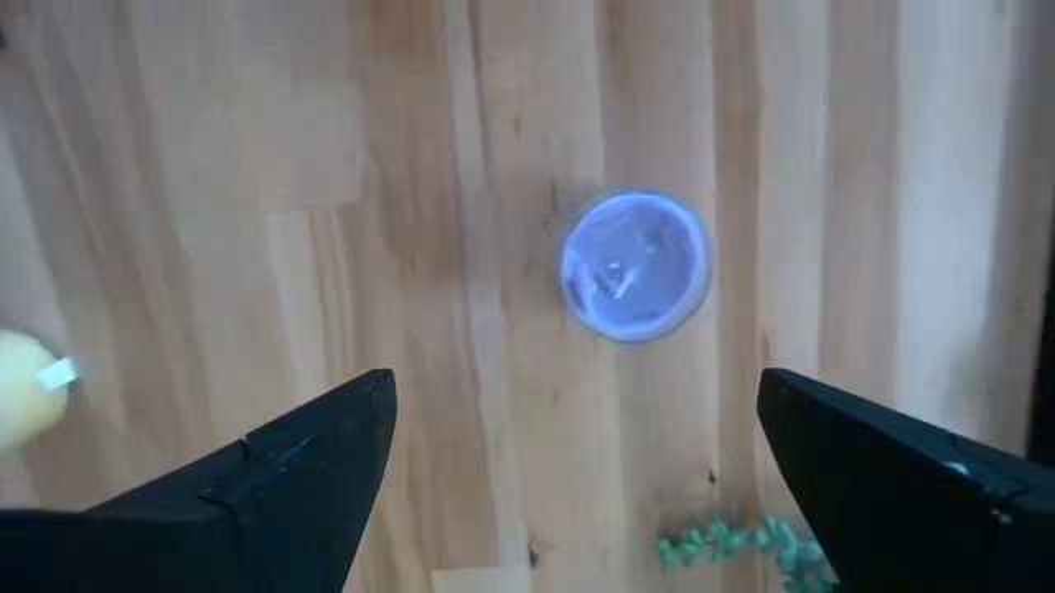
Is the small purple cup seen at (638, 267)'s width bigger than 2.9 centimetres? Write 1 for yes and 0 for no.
1

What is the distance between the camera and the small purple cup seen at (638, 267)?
0.185 metres

